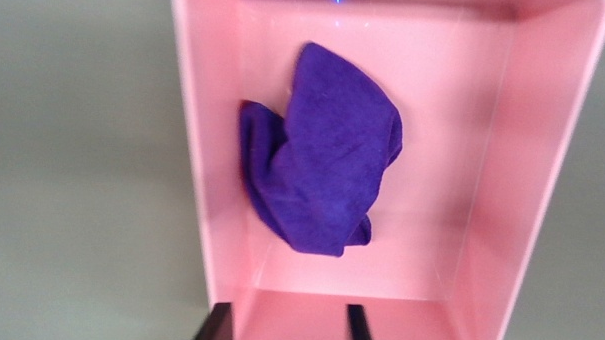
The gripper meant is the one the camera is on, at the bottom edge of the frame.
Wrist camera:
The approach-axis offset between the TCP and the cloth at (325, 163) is 14.3 cm.
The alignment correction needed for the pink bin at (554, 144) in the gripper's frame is 16.8 cm right and 7.5 cm up.
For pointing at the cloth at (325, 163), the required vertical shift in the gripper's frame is up.
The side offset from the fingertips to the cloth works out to 1.8 cm right.
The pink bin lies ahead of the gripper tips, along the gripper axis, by 9.8 cm.
